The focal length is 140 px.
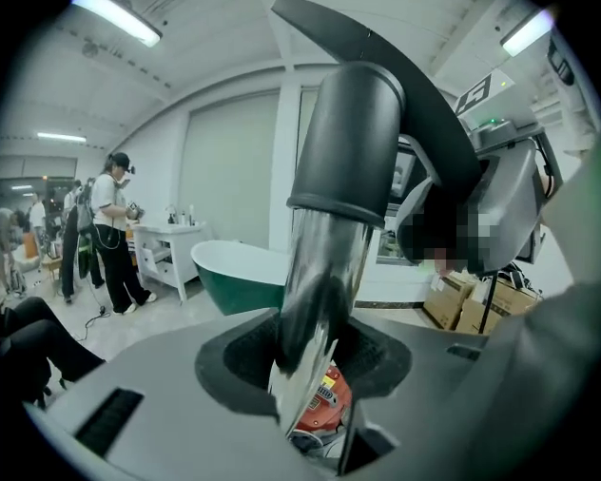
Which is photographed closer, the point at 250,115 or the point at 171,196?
the point at 250,115

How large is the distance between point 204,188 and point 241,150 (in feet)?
2.238

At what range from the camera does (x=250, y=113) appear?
139.0 cm

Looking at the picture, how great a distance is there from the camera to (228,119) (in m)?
1.429

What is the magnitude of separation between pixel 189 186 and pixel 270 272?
1.676 metres

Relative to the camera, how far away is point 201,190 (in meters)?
1.628

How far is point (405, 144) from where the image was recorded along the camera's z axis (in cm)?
127.5

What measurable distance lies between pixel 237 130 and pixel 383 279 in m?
2.439

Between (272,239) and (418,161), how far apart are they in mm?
1962

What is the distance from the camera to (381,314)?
1.297m

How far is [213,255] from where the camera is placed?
1.101m

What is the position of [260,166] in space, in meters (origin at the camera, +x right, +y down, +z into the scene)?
(-0.461, -0.840, 1.498)

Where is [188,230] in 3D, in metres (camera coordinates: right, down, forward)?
(-1.164, -0.101, 1.280)

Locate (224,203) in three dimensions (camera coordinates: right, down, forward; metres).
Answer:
(-0.927, -0.448, 1.617)

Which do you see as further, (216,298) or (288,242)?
(288,242)

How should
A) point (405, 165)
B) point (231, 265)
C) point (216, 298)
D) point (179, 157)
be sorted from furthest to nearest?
point (179, 157) → point (405, 165) → point (231, 265) → point (216, 298)

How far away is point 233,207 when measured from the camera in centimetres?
161.3

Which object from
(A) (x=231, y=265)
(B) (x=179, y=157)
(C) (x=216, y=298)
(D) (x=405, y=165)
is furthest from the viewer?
(B) (x=179, y=157)

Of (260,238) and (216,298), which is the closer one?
(216,298)

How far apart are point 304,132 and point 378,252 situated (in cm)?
162.7

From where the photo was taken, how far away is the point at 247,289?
0.796m

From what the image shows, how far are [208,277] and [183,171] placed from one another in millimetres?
1867

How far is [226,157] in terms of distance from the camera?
1520 millimetres
